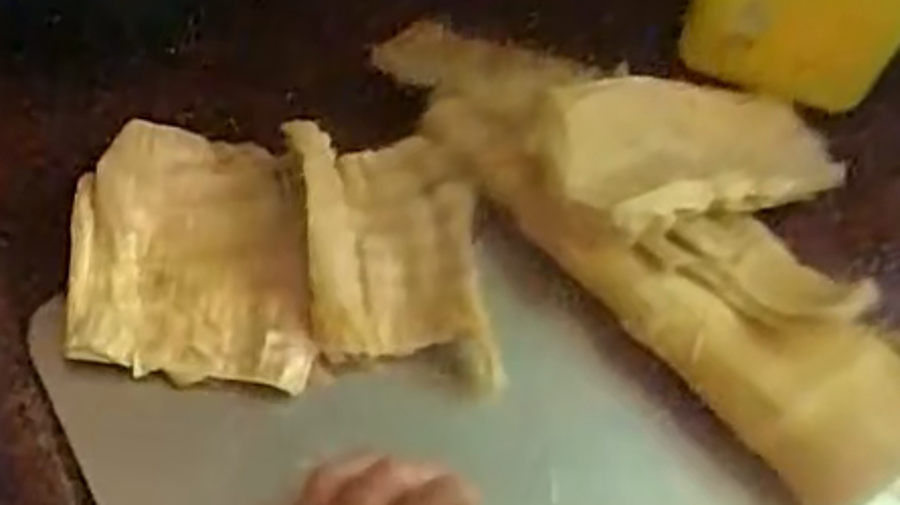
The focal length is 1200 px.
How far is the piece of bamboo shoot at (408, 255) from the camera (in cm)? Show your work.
Edge pixels: (285, 124), (498, 386)
True span: about 12.9 cm
Apparent span = sqrt((498 - 285)^2 + (386 - 124)^2) = 338 px
Depth = focal length * true span / apparent span = 1200 * 12.9 / 338 = 45.8 cm
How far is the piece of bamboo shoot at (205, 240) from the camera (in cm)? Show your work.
Edge pixels: (182, 128), (182, 385)
True span: about 9.8 cm
Apparent span = 385 - 128 = 257 px
Depth = focal length * true span / apparent span = 1200 * 9.8 / 257 = 45.8 cm
